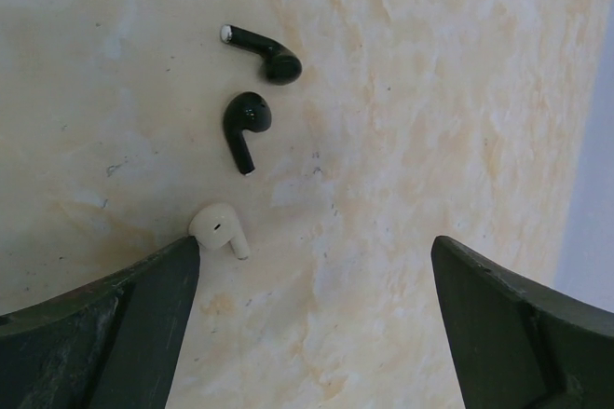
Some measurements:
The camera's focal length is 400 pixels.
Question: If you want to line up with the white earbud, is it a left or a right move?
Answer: left

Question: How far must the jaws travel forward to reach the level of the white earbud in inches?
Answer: 0.4 inches

